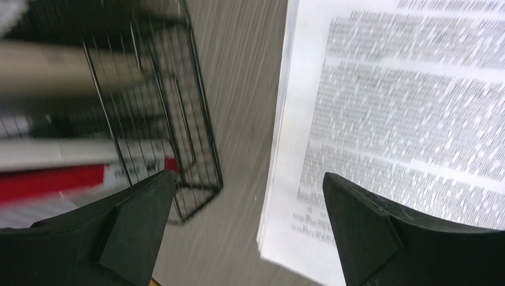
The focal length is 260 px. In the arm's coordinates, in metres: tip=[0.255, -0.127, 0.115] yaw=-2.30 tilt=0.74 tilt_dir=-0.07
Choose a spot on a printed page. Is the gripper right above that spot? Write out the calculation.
Printed page: pixel (393, 118)
Where the gripper would land: (303, 134)
Gap right in the picture ≈ 0.070 m
Gap up in the picture ≈ 0.021 m
Picture right, in the arm's axes = (cos(yaw), sin(yaw)) = (cos(-2.30), sin(-2.30)) = (-0.666, -0.746)
Picture up, in the arm's axes = (-sin(yaw), cos(yaw)) = (0.746, -0.666)
Move = gap right × picture right + gap up × picture up = 0.070 × (-0.666, -0.746) + 0.021 × (0.746, -0.666) = (-0.031, -0.066) m
Goal = tip + move = (0.255, -0.127) + (-0.031, -0.066) = (0.224, -0.193) m
Distance to move = √((-0.031)² + (-0.066)²) = 0.073 m
Lined up (within 0.02 m)? 0.073 ≥ 0.02, so no
